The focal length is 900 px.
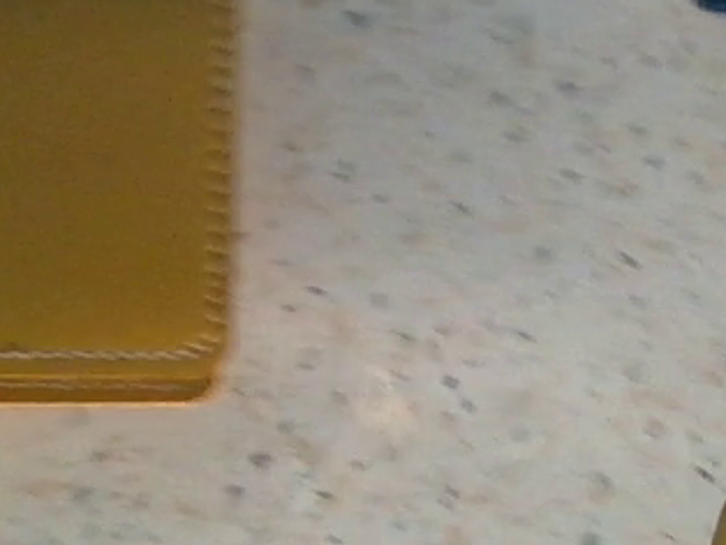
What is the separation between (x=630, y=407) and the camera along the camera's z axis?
0.174 m

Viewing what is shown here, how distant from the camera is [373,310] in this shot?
0.161 m

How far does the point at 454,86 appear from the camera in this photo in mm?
162

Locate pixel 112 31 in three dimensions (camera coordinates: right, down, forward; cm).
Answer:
(-3.6, -3.5, 12.6)

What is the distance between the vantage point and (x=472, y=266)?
165 mm

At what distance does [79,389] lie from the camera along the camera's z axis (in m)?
0.130

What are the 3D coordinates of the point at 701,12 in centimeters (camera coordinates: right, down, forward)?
(6.4, -5.0, 17.4)

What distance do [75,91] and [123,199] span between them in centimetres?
1.7

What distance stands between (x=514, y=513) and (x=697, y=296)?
0.053 metres

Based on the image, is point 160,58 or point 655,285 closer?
point 160,58

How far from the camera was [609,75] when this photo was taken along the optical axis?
17.0 cm

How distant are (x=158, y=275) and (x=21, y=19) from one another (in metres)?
0.042

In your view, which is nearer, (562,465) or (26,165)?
(26,165)

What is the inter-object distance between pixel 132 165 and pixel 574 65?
86mm

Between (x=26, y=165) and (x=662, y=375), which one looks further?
(x=662, y=375)

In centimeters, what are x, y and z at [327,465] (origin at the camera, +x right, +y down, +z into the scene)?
(-0.7, 3.4, 16.0)

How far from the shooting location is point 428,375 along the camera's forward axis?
6.46 inches

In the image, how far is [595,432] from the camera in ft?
0.566

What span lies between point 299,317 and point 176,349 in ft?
0.105

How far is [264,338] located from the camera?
156mm

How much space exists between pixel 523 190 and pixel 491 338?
2.7cm
